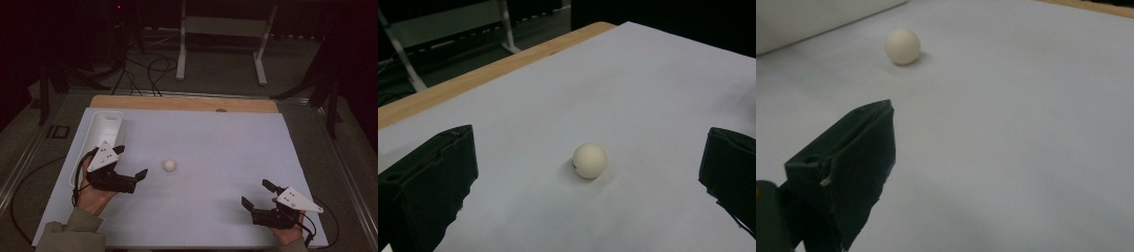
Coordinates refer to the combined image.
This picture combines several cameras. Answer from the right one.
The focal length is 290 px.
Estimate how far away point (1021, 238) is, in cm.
16.6
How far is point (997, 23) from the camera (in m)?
0.424
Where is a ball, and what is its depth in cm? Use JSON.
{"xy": [904, 45], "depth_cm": 31.7}
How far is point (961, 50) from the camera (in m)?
0.360
